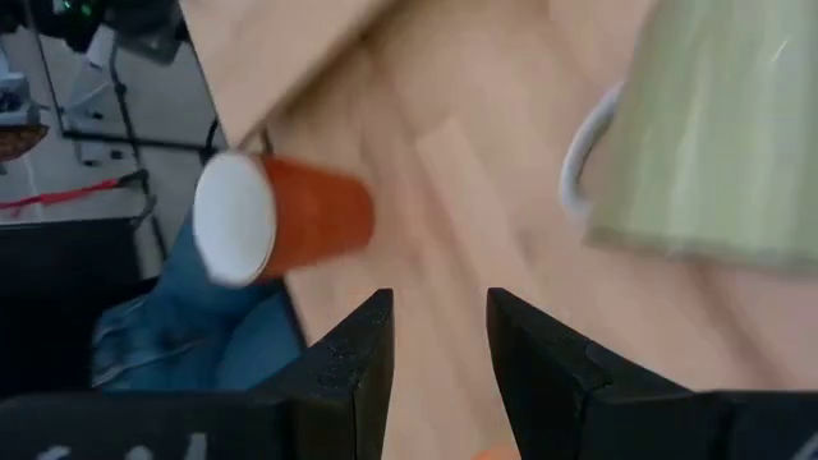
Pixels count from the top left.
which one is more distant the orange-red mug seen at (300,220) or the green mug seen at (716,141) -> The farther one is the orange-red mug.
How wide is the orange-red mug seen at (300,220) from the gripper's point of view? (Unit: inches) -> 3.2 in wide.
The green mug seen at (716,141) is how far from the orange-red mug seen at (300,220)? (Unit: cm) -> 22.7 cm
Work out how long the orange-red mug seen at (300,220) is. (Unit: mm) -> That's around 139 mm.
